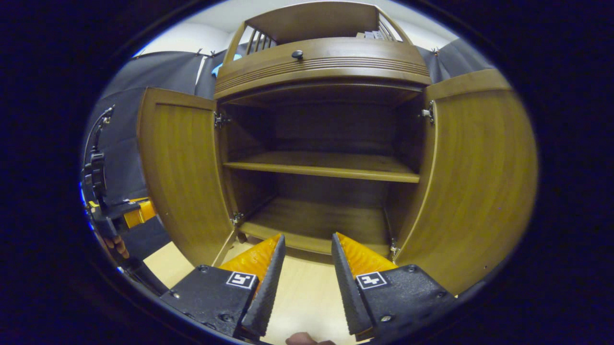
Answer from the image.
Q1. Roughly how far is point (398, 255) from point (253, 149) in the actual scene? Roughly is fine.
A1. 627 millimeters

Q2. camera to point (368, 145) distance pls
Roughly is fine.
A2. 550 millimeters

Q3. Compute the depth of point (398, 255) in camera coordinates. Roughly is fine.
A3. 330 millimeters

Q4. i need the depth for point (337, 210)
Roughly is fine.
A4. 678 millimeters

